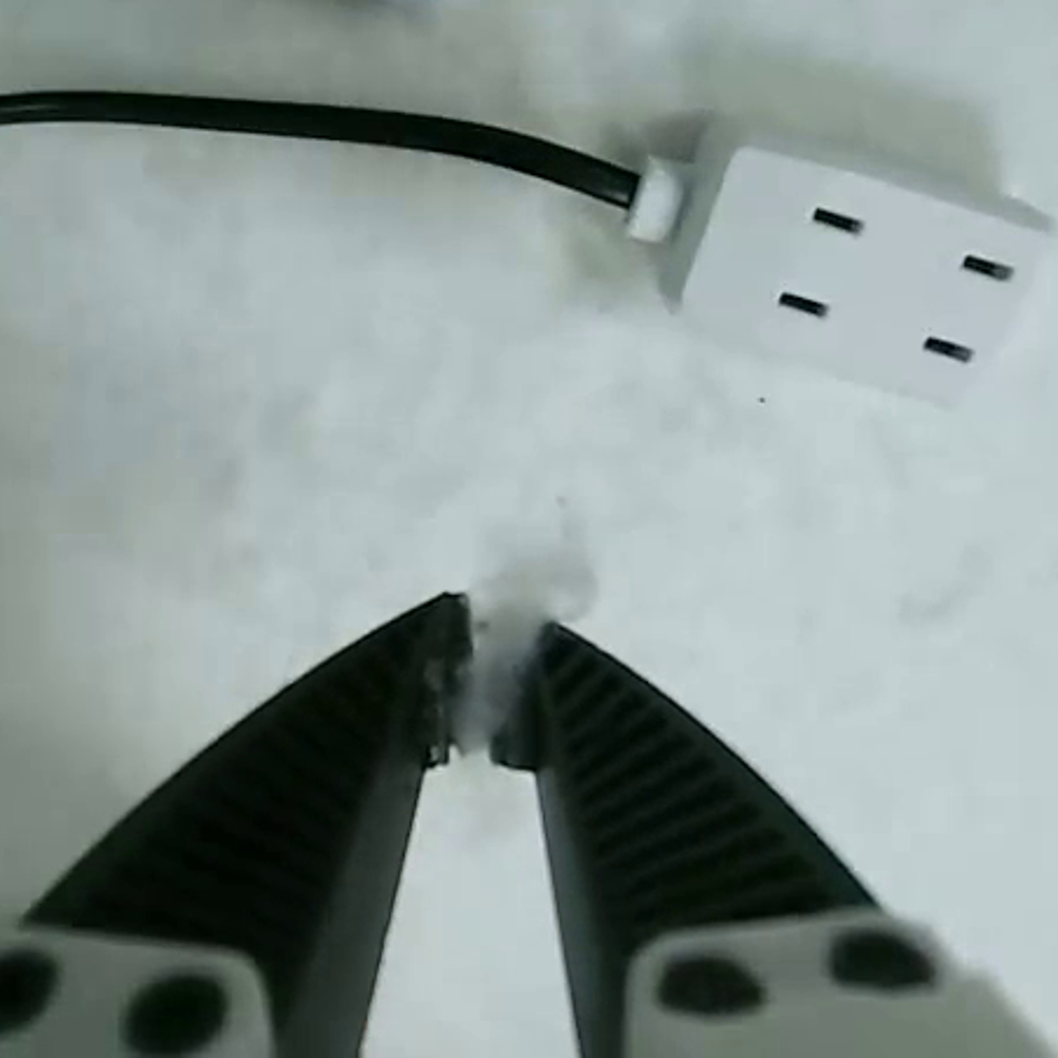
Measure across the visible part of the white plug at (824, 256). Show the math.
True size ≈ 5.4 cm
Edges: (639, 200), (1015, 315)
Size in pixels = sqrt((1015 - 639)^2 + (315 - 200)^2) = 393 px
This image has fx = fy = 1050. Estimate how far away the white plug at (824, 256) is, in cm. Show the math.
Distance = focal length * true size / size in pixels = 1050 * 5.4 / 393 = 14.4 cm
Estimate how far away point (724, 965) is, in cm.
7.4
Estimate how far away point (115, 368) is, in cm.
17.2
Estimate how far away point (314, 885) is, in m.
0.084
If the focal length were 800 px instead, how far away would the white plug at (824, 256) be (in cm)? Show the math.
Distance = focal length * true size / size in pixels = 800 * 5.4 / 393 = 11.0 cm
